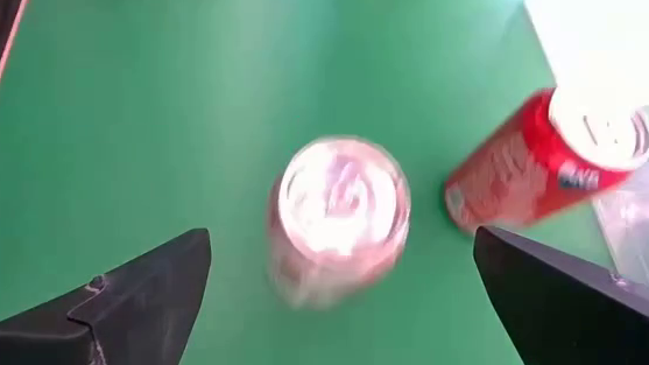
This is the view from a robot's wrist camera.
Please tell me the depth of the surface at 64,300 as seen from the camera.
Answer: About 6.5 cm.
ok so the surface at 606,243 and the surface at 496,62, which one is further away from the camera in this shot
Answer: The surface at 496,62.
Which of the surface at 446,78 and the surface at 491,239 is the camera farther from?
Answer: The surface at 446,78.
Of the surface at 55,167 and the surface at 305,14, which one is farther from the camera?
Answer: The surface at 305,14.
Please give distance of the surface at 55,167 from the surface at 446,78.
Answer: About 33.2 cm.
